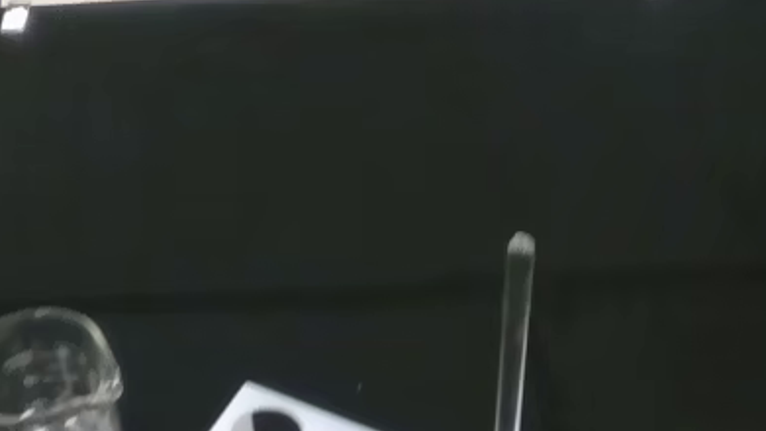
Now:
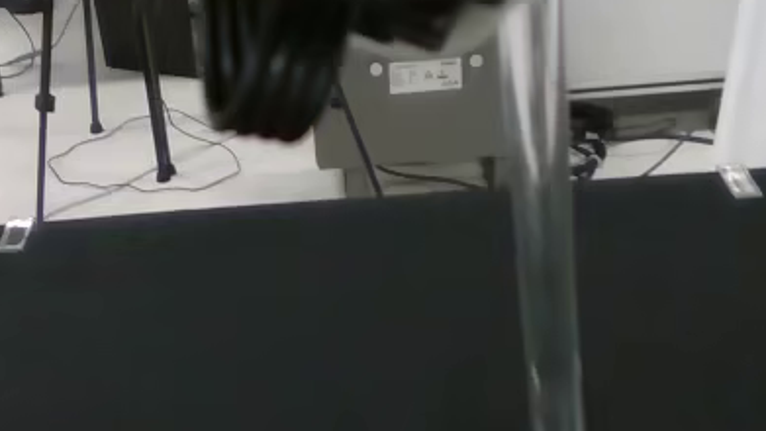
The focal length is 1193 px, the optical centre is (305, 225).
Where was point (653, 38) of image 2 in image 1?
out of view
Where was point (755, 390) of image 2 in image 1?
[646, 171]
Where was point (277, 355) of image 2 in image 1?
[257, 137]
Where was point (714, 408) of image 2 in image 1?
[612, 186]
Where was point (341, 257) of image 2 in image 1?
[310, 48]
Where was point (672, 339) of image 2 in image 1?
[585, 127]
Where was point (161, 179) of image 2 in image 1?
out of view
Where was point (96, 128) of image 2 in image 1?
out of view
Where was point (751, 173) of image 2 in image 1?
out of view
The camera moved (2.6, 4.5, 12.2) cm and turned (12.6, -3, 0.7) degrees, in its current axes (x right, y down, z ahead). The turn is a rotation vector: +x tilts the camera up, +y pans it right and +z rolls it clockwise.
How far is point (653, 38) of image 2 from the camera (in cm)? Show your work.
Same point in image 1: out of view, so can't triangulate
Depth ~ 259.0 cm
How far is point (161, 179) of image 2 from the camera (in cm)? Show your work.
Same point in image 1: out of view, so can't triangulate
Depth ~ 261.3 cm
